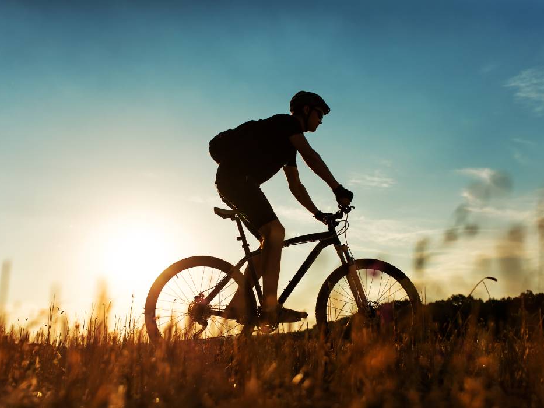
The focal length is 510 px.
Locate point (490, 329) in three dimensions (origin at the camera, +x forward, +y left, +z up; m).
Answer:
(4.18, -1.79, -1.03)

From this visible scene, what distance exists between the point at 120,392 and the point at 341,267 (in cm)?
298

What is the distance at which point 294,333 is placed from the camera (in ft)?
14.2

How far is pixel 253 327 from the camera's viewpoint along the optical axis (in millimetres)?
5011

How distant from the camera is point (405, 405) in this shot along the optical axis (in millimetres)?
2846

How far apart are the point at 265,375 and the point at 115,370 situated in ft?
3.04

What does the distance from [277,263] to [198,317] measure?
1012mm

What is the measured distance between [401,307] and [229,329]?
71.9 inches

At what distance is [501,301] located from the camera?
13.2m

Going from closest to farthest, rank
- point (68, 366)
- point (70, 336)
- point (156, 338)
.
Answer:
point (68, 366), point (70, 336), point (156, 338)

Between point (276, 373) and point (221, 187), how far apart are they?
2387 millimetres

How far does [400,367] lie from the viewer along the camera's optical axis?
12.2 feet

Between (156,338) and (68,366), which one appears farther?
(156,338)

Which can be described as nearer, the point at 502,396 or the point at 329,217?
the point at 502,396

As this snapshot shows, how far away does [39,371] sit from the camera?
354 centimetres

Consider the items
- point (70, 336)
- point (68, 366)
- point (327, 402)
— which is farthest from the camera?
point (70, 336)

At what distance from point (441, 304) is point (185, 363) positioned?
934 cm

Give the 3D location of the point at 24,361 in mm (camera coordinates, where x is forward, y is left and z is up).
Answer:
(3550, 1707, -1083)

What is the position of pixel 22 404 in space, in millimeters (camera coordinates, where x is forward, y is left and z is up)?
(2687, 1301, -1045)

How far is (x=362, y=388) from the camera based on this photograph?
10.2 feet

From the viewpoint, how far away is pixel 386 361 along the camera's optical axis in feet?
11.0

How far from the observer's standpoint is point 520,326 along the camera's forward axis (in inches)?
167
